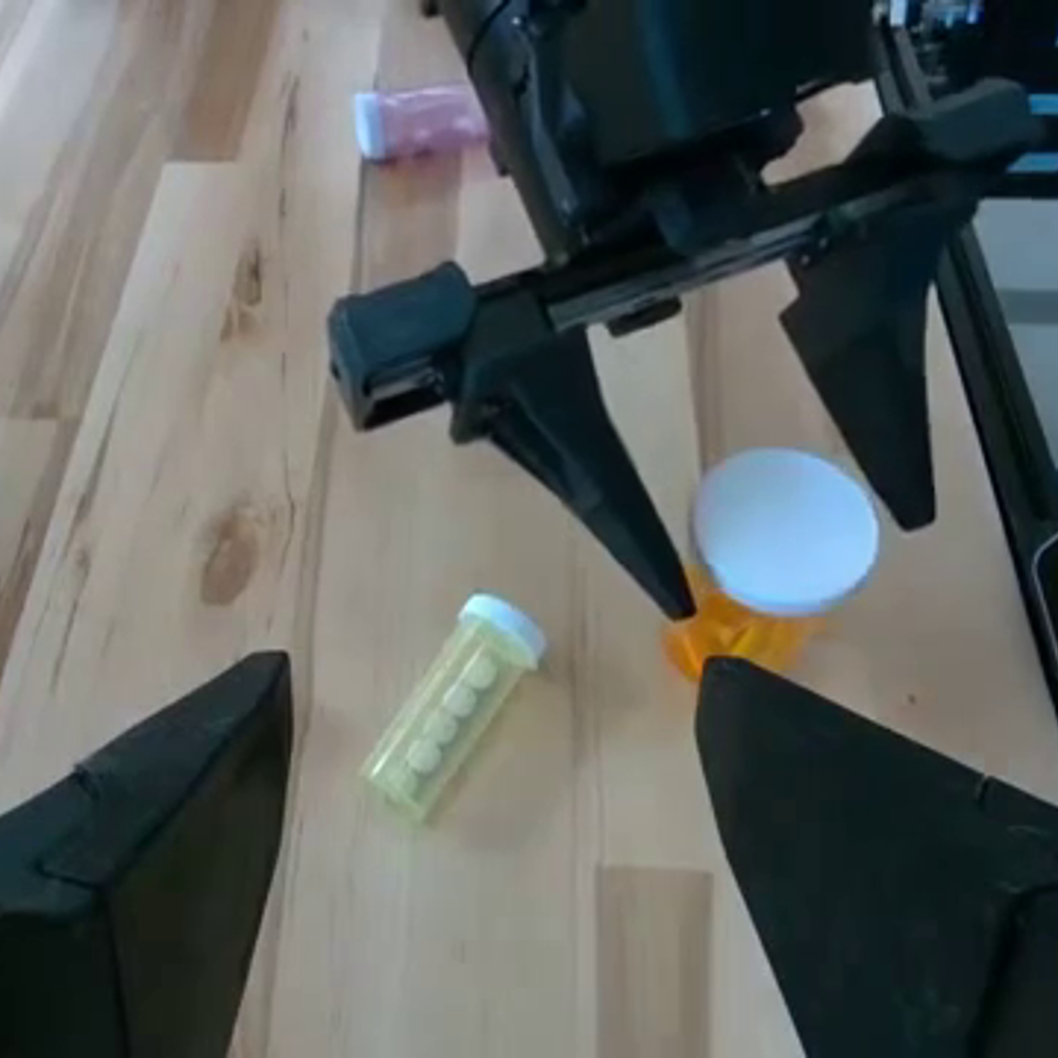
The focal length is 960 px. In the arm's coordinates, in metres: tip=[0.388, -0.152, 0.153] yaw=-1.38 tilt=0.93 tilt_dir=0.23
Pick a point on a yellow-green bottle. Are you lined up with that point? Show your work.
Yellow-green bottle: pixel (451, 706)
Spot straight below the gripper: (501, 958)
Error right in the picture ≈ -0.013 m
Error up in the picture ≈ 0.069 m
Picture right, in the arm's axes = (cos(yaw), sin(yaw)) = (cos(-1.38), sin(-1.38)) = (0.190, -0.982)
Picture up, in the arm's axes = (-sin(yaw), cos(yaw)) = (0.982, 0.190)
Move = error right × picture right + error up × picture up = -0.013 × (0.190, -0.982) + 0.069 × (0.982, 0.190) = (0.065, 0.026) m
Target = tip + move = (0.388, -0.152) + (0.065, 0.026) = (0.453, -0.126) m
Length of the move = √(0.065² + 0.026²) = 0.070 m
Lined up (within 0.02 m)? 0.070 ≥ 0.02, so no
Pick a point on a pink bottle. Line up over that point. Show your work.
Pink bottle: pixel (421, 119)
Spot straight below the gripper: (501, 958)
Error right in the picture ≈ -0.021 m
Error up in the picture ≈ 0.324 m
Picture right, in the arm's axes = (cos(yaw), sin(yaw)) = (cos(-1.38), sin(-1.38)) = (0.190, -0.982)
Picture up, in the arm's axes = (-sin(yaw), cos(yaw)) = (0.982, 0.190)
Move = error right × picture right + error up × picture up = -0.021 × (0.190, -0.982) + 0.324 × (0.982, 0.190) = (0.314, 0.082) m
Target = tip + move = (0.388, -0.152) + (0.314, 0.082) = (0.702, -0.070) m
Length of the move = √(0.314² + 0.082²) = 0.325 m
Lined up to begin with (within 0.02 m)? 0.325 ≥ 0.02, so no
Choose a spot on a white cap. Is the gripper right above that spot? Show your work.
White cap: pixel (783, 545)
Spot straight below the gripper: (501, 958)
Error right in the picture ≈ 0.071 m
Error up in the picture ≈ 0.081 m
Picture right, in the arm's axes = (cos(yaw), sin(yaw)) = (cos(-1.38), sin(-1.38)) = (0.190, -0.982)
Picture up, in the arm's axes = (-sin(yaw), cos(yaw)) = (0.982, 0.190)
Move = error right × picture right + error up × picture up = 0.071 × (0.190, -0.982) + 0.081 × (0.982, 0.190) = (0.093, -0.054) m
Target = tip + move = (0.388, -0.152) + (0.093, -0.054) = (0.481, -0.206) m
Length of the move = √(0.093² + (-0.054)²) = 0.108 m
Lined up (within 0.02 m)? 0.108 ≥ 0.02, so no
